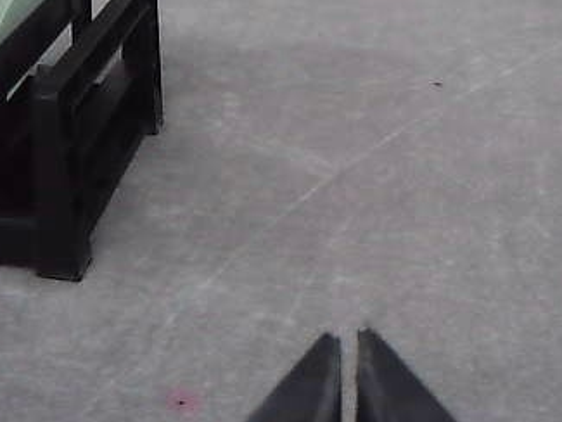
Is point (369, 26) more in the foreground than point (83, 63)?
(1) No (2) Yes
1
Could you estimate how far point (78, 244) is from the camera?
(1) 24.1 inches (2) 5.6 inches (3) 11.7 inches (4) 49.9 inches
3
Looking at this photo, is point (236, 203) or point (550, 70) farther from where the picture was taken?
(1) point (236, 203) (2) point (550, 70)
2
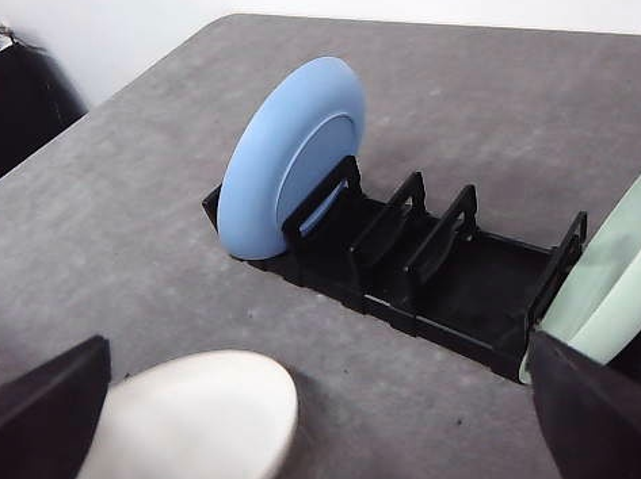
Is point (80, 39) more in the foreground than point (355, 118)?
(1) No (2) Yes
1
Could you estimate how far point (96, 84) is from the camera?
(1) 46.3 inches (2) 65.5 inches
2
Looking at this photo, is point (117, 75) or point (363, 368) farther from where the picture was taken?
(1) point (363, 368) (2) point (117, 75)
2
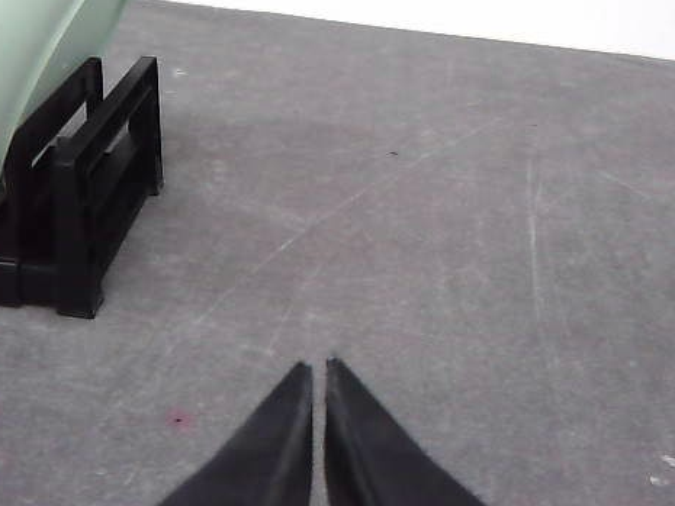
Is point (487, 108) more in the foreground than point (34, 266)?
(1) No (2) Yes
1
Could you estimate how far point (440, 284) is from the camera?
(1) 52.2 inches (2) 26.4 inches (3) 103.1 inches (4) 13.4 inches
4
